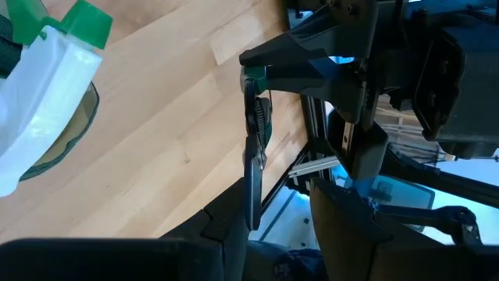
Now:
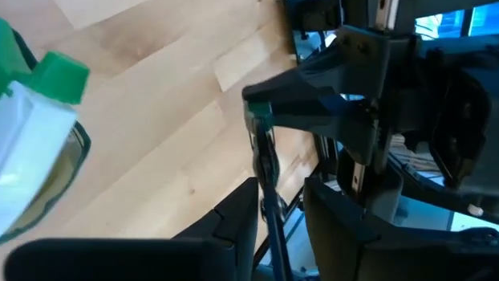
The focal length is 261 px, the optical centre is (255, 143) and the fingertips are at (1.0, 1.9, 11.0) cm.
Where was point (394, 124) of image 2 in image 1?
[381, 84]
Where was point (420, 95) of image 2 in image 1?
[405, 55]
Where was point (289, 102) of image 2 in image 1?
[283, 66]
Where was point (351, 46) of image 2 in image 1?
[342, 9]
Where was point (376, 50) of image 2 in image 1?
[365, 12]
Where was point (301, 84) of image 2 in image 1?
[294, 47]
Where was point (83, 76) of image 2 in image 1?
[108, 23]
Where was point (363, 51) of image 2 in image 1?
[353, 13]
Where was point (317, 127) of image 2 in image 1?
[310, 89]
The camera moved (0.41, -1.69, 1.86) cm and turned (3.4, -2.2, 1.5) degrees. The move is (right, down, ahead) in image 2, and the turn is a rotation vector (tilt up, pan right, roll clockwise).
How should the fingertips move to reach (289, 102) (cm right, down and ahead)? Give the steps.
Match in image 1: (283, 66)
Lens distortion: small
Without the rotation = (283, 66) rotated by (-3.4, 2.2, -1.5) degrees = (291, 81)
Parallax in y = 81 - 102 = -21 px
Pixels from centre = 81 - 143 = -62 px
Depth = (focal length × move down - pixels from centre × move ahead) / parallax = (261 × (-1.69) - (-62) × 1.86) / (-21) = (-441.09 - (-115.32)) / (-21) = -325.77 / (-21) = 15.5 cm
Right of the camera = (x - centre x) × depth / focal length = (289 - 255) × 15.5 / 261 = 2.0 cm
Down from the camera = (y - centre y) × depth / focal length = (102 - 143) × 15.5 / 261 = -2.4 cm
From the fingertips = (right, down, depth) - fingertips = (2.0, -2.4, 15.5) - (1.0, 1.9, 11.0) = (1.0, -4.3, 4.5) cm
Is that point where the fingertips would close? no
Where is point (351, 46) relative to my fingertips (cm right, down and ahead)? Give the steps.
Match in image 1: (342, 9)
Lens distortion: small, but the parallax is too slight for a reliable depth
Depth by eye ≈ 15.0 cm
Right of the camera = (x - centre x) × depth / focal length = (351 - 255) × 15.0 / 261 = 5.5 cm
Down from the camera = (y - centre y) × depth / focal length = (46 - 143) × 15.0 / 261 = -5.6 cm
From the fingertips = (right, down, depth) - fingertips = (5.5, -5.6, 15.0) - (1.0, 1.9, 11.0) = (4.5, -7.5, 4.0) cm
Is that point where the fingertips would close? no
